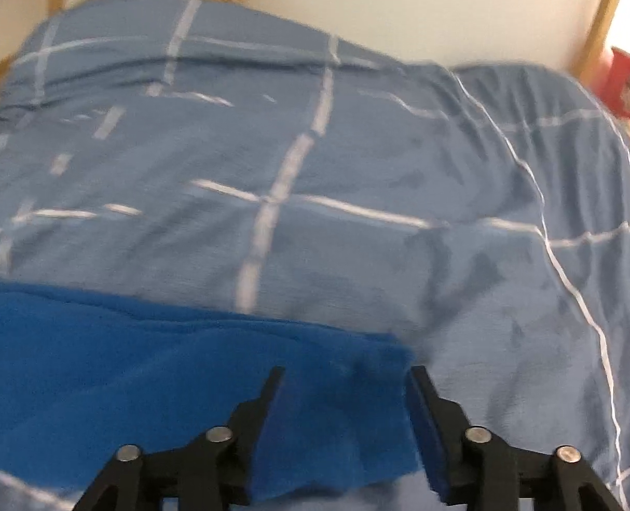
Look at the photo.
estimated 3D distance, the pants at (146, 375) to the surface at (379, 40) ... 0.957 meters.
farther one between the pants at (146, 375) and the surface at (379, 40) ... The surface at (379, 40).
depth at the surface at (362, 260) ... 0.275 meters.
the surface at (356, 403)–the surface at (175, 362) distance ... 0.110 meters.
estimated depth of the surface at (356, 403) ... 0.176 meters.
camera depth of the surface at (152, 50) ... 0.477 meters.
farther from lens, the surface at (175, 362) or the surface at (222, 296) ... The surface at (222, 296).
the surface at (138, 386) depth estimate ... 0.146 meters.
